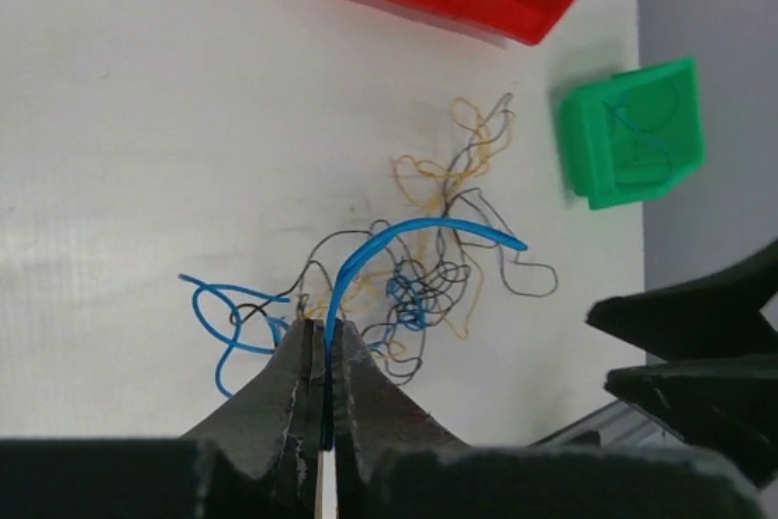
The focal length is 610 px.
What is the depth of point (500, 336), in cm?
54.0
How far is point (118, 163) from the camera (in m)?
0.31
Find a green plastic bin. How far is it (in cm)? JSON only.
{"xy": [632, 132], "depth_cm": 68.9}
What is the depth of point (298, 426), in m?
0.08
